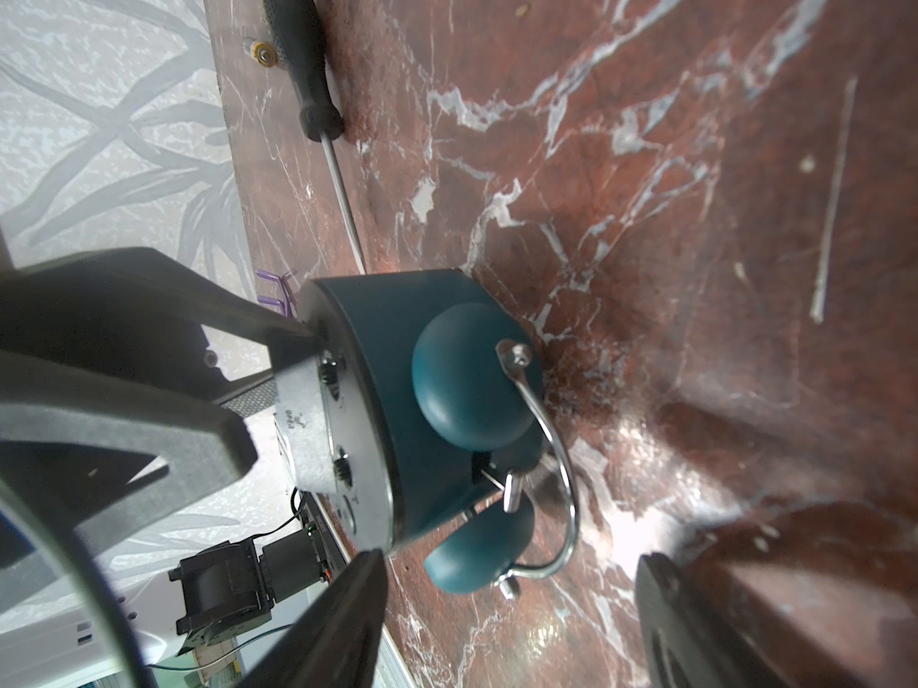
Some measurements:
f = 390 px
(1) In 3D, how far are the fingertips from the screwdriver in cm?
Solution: 24 centimeters.
